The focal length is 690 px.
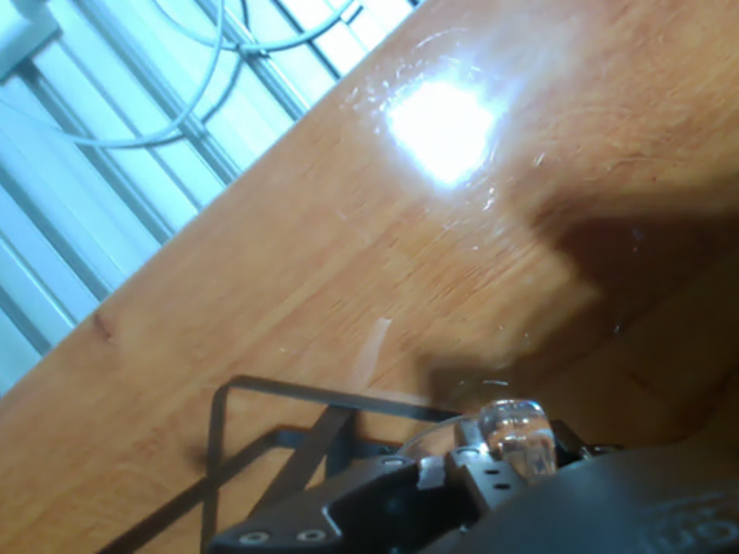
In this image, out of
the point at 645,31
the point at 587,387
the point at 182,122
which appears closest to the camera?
the point at 645,31

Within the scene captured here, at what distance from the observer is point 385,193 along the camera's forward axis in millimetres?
316

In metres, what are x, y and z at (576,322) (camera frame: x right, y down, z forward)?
(0.093, 0.020, 0.309)

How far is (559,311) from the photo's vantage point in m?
0.309

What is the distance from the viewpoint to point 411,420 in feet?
1.082

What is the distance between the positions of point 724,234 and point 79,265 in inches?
11.89

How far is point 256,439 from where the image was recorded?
346 mm

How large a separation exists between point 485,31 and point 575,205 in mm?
84

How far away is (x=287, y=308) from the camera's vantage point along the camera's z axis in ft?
1.093

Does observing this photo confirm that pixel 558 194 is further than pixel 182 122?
No

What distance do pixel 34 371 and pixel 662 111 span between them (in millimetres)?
326

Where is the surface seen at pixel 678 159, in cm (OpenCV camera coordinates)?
(13.0, -5.0, 29.0)

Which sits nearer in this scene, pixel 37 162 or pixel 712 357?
pixel 712 357

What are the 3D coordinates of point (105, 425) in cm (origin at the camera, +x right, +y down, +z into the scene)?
(-13.4, 7.6, 36.1)

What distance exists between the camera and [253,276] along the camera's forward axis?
13.15 inches

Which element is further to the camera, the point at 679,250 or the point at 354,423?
the point at 354,423

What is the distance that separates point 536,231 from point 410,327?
7.2cm

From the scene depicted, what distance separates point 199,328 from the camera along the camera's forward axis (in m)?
0.343

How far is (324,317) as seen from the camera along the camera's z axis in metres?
0.330

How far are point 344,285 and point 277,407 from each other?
0.229 ft

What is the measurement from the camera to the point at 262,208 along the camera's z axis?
1.076ft

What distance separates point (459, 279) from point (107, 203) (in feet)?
0.577

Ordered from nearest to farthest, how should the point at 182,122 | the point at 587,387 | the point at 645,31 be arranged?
the point at 645,31 → the point at 587,387 → the point at 182,122
